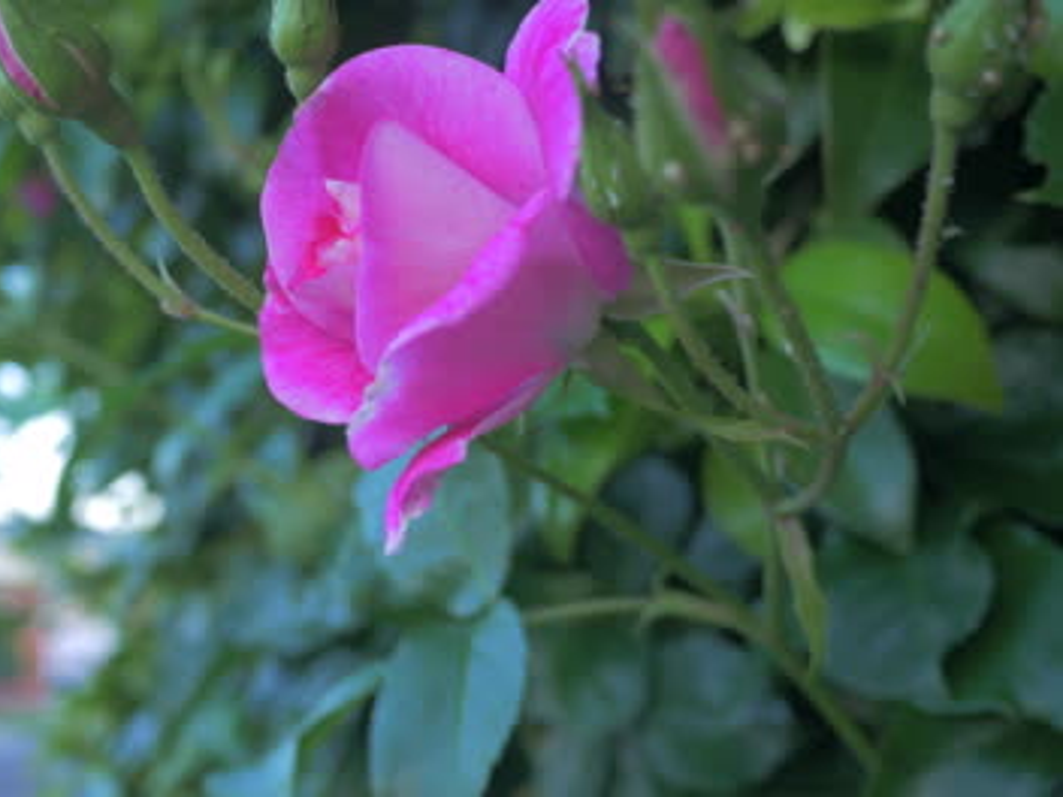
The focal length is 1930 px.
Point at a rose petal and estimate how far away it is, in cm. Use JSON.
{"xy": [345, 128], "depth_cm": 33.1}
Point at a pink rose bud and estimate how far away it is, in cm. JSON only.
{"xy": [705, 116], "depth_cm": 28.7}
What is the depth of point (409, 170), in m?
0.313
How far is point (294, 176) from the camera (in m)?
0.336
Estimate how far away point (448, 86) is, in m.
0.321
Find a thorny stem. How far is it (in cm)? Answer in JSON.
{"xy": [904, 321], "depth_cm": 33.1}
